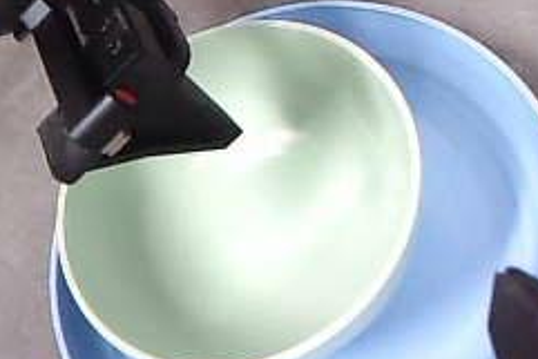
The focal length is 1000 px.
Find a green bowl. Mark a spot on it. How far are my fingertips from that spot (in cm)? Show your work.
Where the fingertips would meet: at (128, 303), depth ≈ 12.3 cm
Green bowl: at (239, 259), depth ≈ 39.6 cm
Ahead = object depth - fingertip depth = 39.6 - 12.3 = 27.3 cm
Right of the fingertips ≈ 4.6 cm
Down from the fingertips ≈ 4.9 cm
Total distance = sqrt(ahead^2 + right^2 + down^2) = sqrt(27.3^2 + 4.6^2 + 4.9^2) = 28.1 cm
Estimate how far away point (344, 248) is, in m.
0.382
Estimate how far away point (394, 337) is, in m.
0.357
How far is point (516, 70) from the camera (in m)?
0.394
